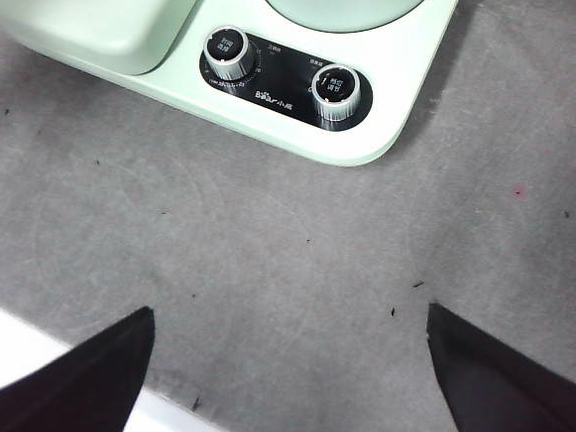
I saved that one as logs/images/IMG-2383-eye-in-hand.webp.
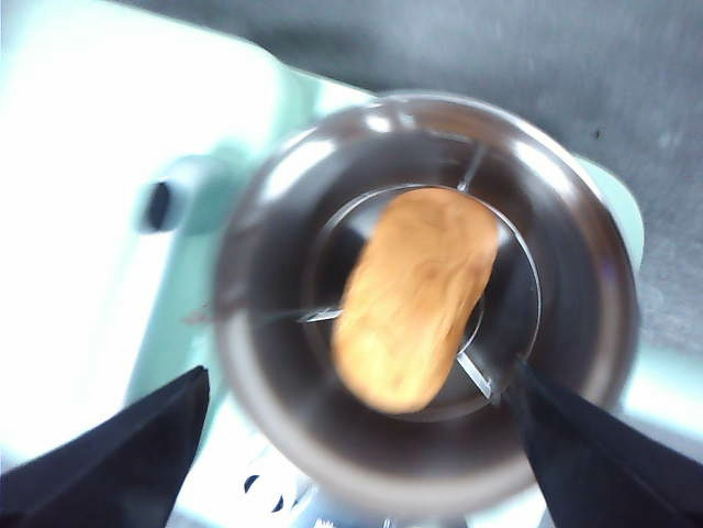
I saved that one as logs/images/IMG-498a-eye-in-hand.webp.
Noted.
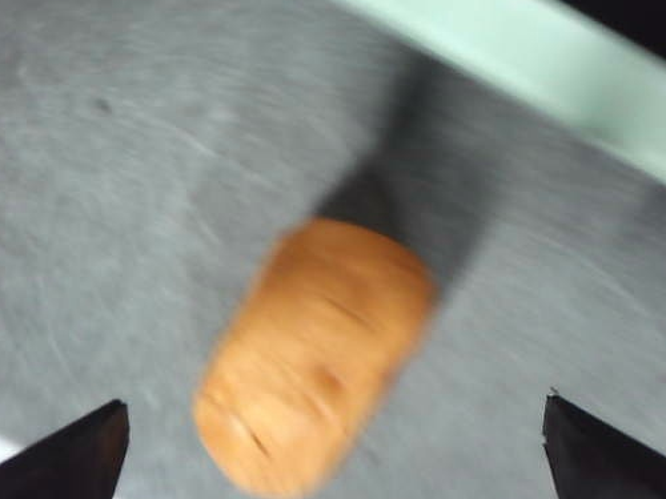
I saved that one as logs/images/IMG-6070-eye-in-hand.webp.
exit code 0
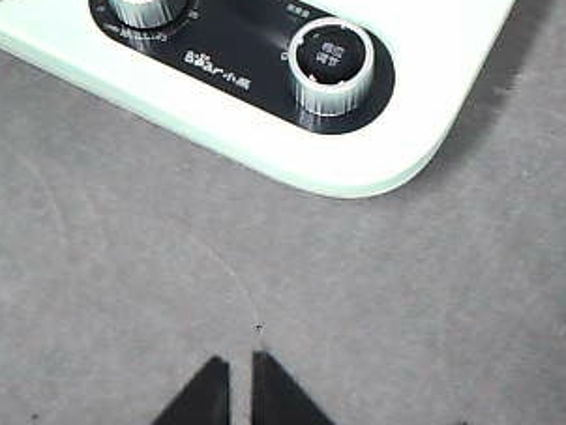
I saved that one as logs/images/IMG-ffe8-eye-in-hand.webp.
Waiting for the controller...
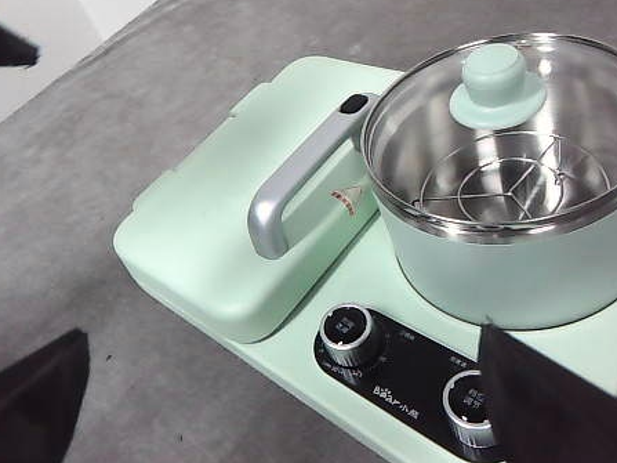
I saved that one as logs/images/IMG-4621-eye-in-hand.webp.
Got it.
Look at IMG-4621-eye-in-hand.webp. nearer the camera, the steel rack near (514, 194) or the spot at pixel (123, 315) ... the steel rack near (514, 194)
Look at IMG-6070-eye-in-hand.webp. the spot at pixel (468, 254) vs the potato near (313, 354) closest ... the potato near (313, 354)
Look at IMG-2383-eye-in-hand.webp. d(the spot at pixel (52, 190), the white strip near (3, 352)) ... 5.5 in
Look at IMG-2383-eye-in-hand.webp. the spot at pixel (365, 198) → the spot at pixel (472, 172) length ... 3.4 in
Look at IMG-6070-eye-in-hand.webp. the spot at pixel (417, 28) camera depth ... 4.9 in
